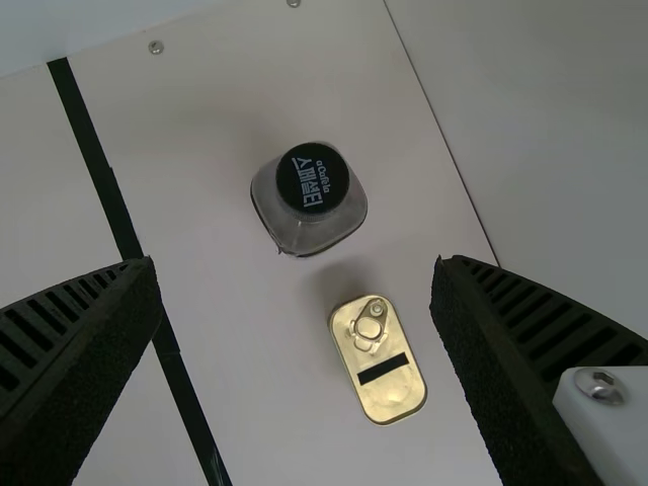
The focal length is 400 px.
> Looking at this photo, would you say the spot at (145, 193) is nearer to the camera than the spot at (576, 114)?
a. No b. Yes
a.
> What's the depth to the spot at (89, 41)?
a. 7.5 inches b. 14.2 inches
b.
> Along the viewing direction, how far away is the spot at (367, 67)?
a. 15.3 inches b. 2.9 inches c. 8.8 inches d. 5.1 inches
a.
